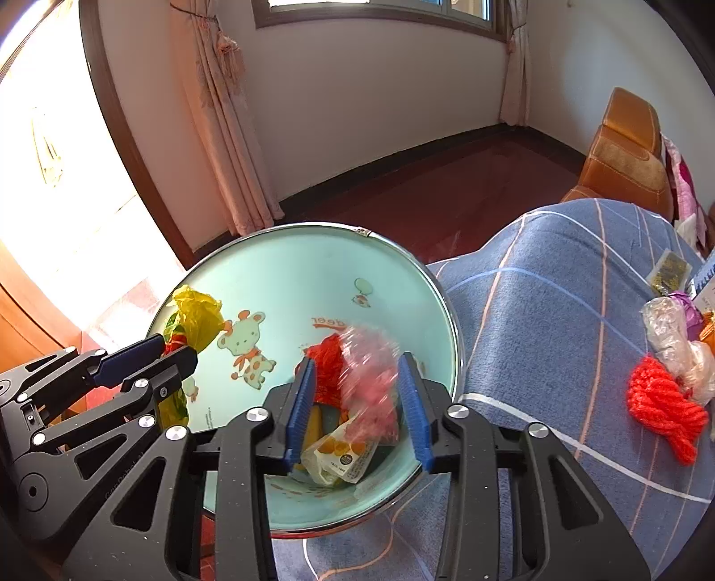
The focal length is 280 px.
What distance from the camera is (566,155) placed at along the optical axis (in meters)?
1.660

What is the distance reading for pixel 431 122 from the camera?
4.445 feet

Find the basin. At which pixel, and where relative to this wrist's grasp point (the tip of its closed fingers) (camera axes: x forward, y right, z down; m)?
(250, 259), offset (0.099, -0.090, -0.065)

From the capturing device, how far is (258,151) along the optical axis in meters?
0.799

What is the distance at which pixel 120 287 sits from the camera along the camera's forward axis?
3.547ft

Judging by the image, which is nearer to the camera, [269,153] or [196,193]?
[196,193]

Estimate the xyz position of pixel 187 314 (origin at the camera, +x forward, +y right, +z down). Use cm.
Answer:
(14.5, -10.1, 1.3)

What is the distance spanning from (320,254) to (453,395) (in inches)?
6.26

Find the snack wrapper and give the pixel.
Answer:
[340,456]

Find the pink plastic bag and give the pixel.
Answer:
[371,380]

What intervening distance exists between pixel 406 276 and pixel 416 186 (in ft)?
4.352

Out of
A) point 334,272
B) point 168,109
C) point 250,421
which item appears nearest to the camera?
point 250,421

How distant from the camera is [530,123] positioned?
1.707 metres

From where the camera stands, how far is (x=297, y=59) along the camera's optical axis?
0.731 meters

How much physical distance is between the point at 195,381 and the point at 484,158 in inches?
79.23

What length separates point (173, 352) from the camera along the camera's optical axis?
12.6 cm

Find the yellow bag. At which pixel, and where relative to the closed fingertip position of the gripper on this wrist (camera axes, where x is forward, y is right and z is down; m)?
(197,313), offset (0.022, -0.097, -0.024)

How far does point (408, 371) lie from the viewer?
0.107 m

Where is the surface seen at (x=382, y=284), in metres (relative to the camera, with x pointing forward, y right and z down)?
(0.228, 0.024, -0.007)

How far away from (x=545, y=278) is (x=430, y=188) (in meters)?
1.335

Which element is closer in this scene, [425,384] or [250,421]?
[250,421]
